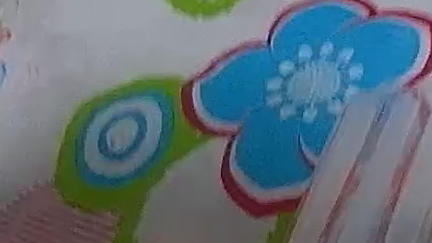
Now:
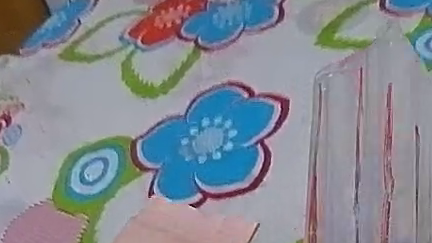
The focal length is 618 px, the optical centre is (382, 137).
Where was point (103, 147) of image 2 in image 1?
[135, 94]
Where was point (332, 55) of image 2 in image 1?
out of view
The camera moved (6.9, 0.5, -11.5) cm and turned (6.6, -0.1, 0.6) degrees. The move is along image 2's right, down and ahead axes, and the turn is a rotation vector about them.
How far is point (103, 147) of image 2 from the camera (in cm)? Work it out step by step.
In image 1: (135, 94)
Lens distortion: too large to triangulate
Depth by eye ≈ 31.9 cm
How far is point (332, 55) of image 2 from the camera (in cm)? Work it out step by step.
In image 1: out of view, so can't triangulate
Depth by eye ≈ 34.9 cm
